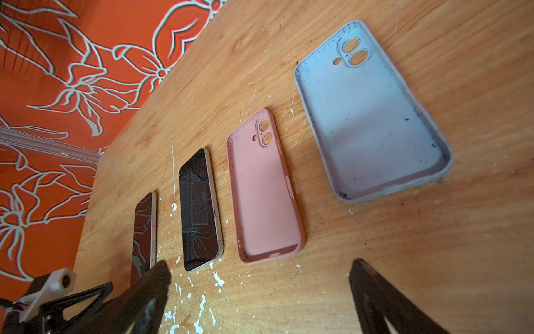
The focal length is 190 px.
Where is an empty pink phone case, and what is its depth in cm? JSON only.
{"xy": [266, 196], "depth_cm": 19.5}
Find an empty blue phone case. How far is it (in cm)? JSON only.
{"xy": [373, 124], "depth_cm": 14.7}
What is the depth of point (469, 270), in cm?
10.2
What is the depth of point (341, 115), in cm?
16.6
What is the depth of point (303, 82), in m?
0.20
